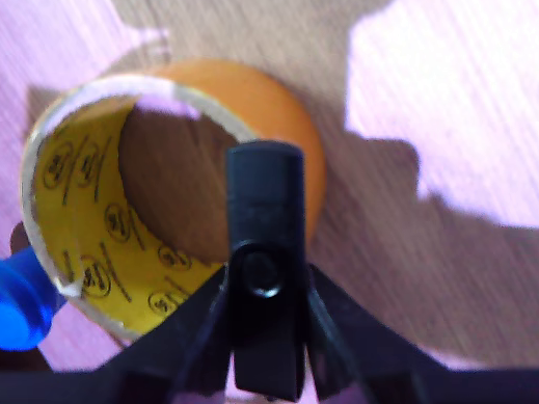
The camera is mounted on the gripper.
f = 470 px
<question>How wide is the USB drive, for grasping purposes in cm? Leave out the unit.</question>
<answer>1.9</answer>
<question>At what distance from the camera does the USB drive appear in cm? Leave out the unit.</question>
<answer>11.1</answer>
